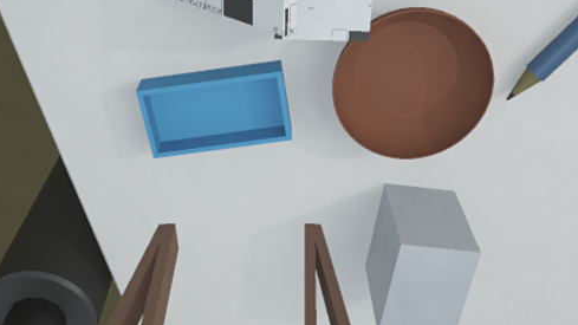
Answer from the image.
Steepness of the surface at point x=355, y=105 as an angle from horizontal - 46°
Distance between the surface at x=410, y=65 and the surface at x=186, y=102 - 15 cm
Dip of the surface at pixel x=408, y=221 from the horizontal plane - 90°
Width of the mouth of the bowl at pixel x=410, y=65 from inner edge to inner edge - 10 cm
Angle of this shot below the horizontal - 61°
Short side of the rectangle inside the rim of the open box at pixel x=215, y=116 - 4 cm
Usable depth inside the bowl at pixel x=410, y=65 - 3 cm
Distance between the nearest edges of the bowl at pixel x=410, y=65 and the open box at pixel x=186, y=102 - 3 cm
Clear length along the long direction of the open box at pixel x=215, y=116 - 9 cm
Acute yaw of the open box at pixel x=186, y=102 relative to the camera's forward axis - 84°
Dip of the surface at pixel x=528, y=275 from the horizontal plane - 0°
